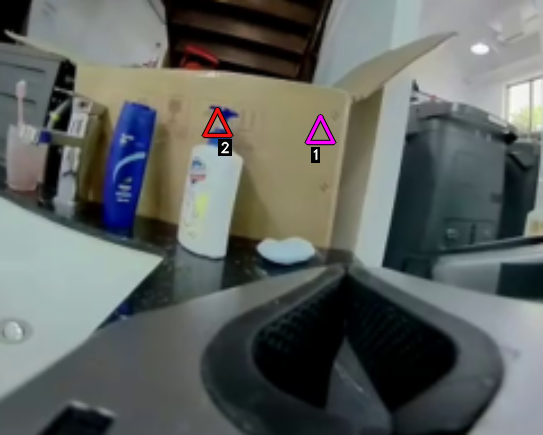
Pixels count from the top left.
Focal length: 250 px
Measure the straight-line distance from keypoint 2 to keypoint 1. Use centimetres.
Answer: 16.8
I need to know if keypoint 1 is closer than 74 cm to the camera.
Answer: Yes.
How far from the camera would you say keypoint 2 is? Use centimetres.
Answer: 39.0
